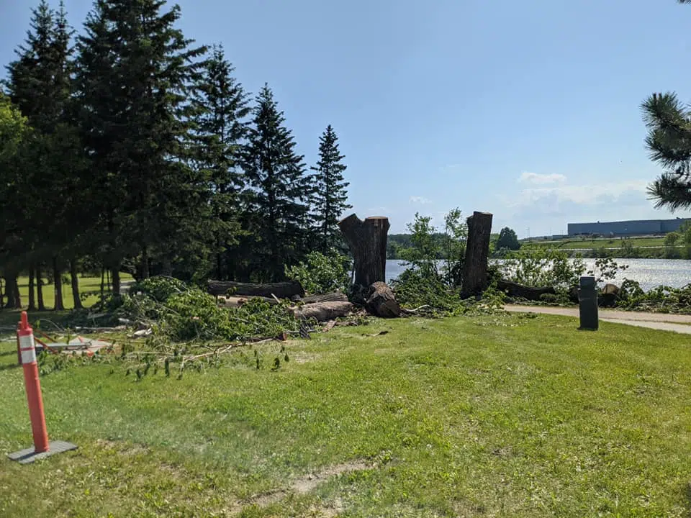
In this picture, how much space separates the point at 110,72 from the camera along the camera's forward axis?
14.6m

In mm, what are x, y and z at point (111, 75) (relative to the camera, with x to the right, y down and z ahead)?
(-7030, -5496, 14641)

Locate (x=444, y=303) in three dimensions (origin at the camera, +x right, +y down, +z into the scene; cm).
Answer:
(245, 109, 1207)

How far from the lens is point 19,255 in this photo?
16.6m

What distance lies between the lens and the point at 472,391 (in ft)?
16.1

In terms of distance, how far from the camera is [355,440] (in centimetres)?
371

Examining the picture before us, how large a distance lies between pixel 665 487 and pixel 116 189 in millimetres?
15416

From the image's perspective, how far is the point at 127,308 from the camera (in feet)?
35.1

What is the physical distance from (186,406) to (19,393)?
2.21 meters

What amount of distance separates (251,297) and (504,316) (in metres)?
5.75

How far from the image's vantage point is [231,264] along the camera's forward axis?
26.1 meters

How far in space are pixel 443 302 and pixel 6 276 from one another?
16.6m

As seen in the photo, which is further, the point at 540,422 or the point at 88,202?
the point at 88,202

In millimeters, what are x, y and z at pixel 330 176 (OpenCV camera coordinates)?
(-1013, -5397, 31953)

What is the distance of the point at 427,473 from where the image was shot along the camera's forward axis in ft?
10.4

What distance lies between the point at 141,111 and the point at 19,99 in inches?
275

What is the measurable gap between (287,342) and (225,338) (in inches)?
42.0

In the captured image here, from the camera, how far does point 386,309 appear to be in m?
11.1

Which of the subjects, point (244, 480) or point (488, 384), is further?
point (488, 384)

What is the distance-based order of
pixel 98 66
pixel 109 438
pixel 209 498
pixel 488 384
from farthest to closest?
1. pixel 98 66
2. pixel 488 384
3. pixel 109 438
4. pixel 209 498

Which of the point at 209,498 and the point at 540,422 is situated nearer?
the point at 209,498

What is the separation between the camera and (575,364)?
582 centimetres

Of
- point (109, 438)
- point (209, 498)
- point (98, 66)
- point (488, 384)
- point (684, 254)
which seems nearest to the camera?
point (209, 498)
